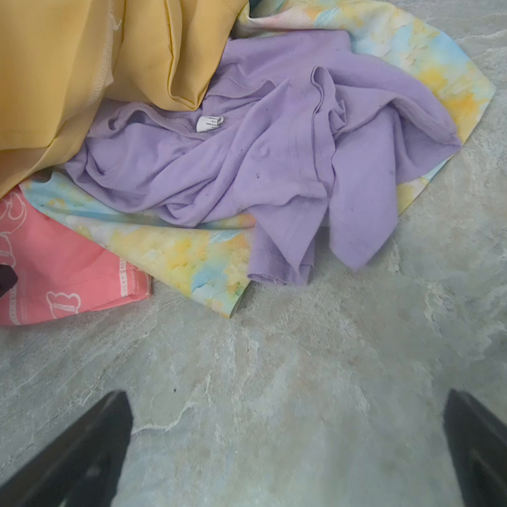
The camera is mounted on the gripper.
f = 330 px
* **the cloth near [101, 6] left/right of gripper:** left
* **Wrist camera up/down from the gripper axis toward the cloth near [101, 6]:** up
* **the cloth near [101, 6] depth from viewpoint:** 25.9 cm
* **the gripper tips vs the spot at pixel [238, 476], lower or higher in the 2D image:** higher
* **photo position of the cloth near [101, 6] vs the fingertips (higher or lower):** higher
